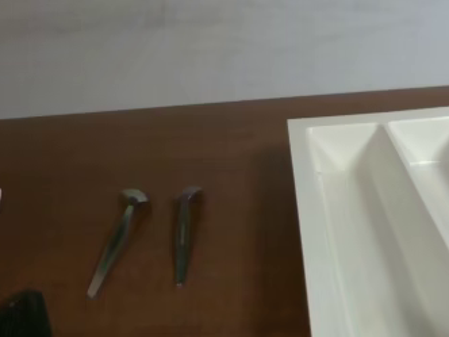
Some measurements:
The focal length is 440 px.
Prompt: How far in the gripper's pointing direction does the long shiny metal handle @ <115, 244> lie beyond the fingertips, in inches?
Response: 9.3 in

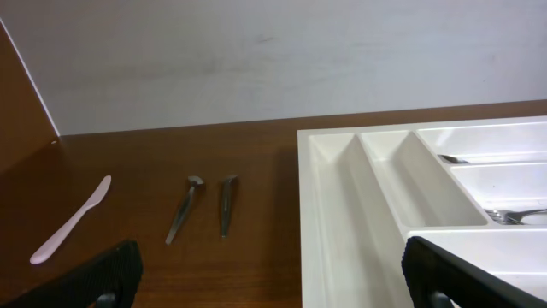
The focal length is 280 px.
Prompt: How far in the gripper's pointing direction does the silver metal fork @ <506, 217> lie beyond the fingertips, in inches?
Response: 7.0 in

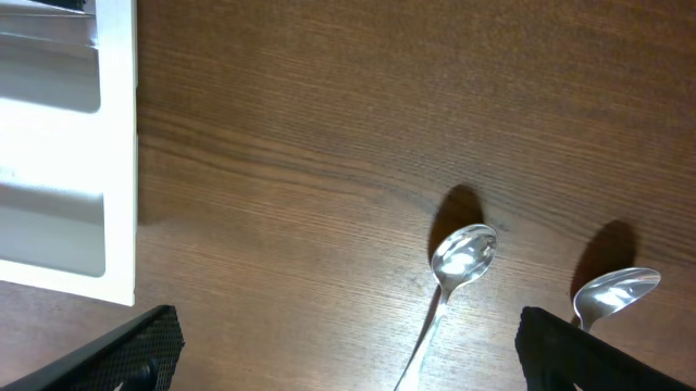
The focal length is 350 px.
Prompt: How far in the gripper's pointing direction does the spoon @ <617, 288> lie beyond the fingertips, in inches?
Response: 4.8 in

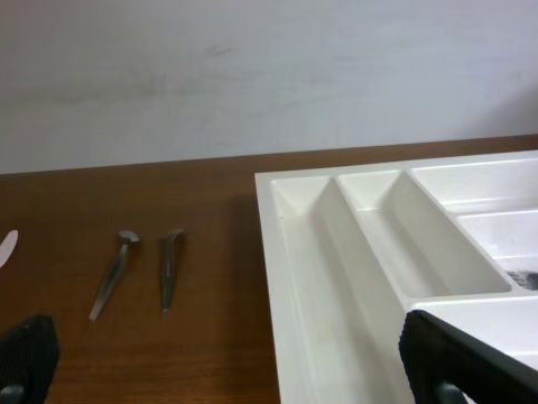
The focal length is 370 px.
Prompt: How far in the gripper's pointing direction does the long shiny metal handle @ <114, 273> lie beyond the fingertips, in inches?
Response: 9.4 in

